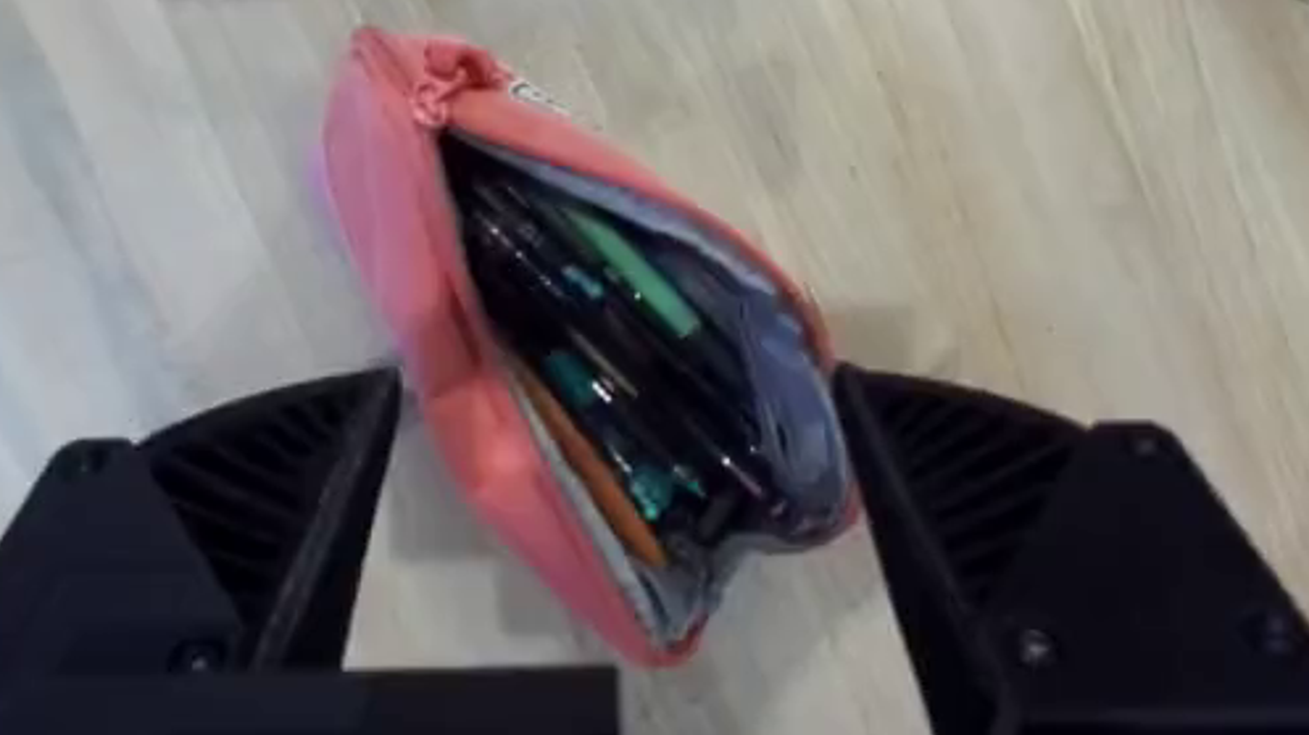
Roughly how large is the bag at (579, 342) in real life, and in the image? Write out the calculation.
Actual span ≈ 21.2 cm
Edge pixels: (332, 95), (786, 549)
Apparent span = sqrt((786 - 332)^2 + (549 - 95)^2) = 642 px
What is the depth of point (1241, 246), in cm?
37.8
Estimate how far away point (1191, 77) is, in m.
0.375
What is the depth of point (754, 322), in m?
0.280
